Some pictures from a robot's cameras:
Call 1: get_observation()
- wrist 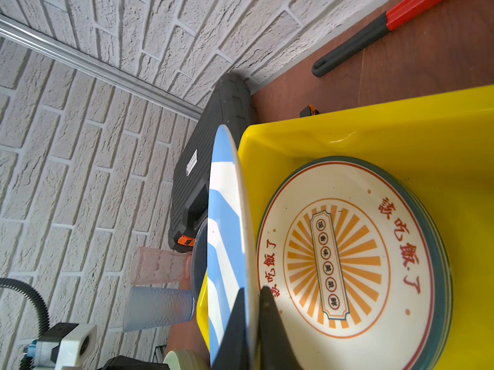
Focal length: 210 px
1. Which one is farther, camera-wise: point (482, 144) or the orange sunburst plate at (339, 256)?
The orange sunburst plate at (339, 256).
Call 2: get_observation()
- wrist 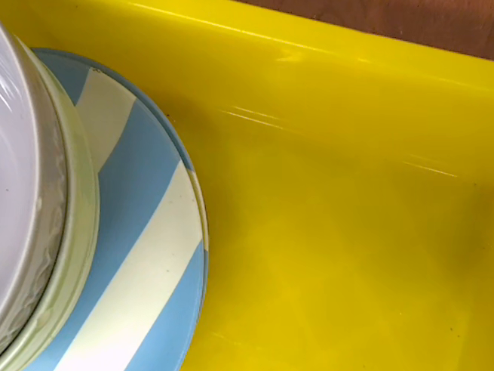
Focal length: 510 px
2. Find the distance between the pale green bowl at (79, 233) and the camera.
18.0 centimeters.
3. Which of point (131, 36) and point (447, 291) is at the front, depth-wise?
Point (131, 36).
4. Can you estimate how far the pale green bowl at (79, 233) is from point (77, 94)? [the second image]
10.1 centimeters.
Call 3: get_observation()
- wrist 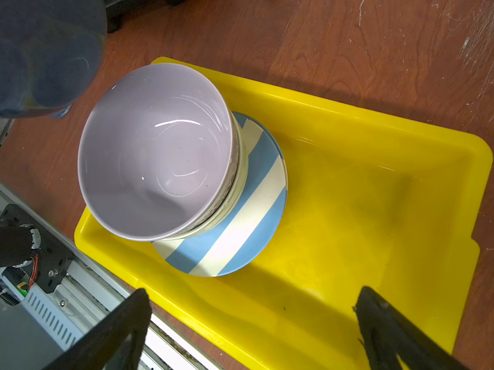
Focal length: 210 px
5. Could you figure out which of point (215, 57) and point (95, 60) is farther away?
Point (215, 57).
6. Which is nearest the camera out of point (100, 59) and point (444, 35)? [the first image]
Point (444, 35).
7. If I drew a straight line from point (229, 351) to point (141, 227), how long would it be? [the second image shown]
8.1 centimeters.
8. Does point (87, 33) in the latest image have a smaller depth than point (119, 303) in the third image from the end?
Yes.
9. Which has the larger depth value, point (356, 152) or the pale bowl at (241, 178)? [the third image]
Point (356, 152).
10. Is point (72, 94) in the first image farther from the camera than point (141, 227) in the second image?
Yes.
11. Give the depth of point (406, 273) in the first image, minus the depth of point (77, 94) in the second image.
-10.8 centimeters.
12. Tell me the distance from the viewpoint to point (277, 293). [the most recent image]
27.4 centimeters.
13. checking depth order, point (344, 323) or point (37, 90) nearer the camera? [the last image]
Point (37, 90).
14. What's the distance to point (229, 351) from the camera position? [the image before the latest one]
26.9 centimeters.
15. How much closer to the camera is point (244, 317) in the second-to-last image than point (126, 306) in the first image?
19.1 centimeters.
